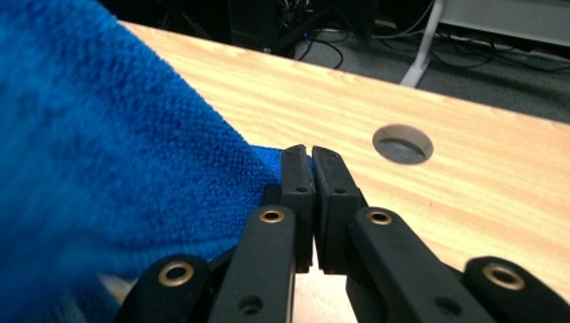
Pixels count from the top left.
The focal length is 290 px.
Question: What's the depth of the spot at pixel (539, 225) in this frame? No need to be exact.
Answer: Roughly 0.19 m.

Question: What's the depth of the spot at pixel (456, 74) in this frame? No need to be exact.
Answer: Roughly 1.42 m.

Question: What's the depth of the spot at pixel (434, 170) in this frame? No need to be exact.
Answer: Roughly 0.23 m.

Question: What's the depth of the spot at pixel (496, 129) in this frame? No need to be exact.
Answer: Roughly 0.26 m.

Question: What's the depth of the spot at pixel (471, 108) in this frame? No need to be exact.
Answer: Roughly 0.28 m.

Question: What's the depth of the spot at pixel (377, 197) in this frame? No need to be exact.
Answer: Roughly 0.22 m.

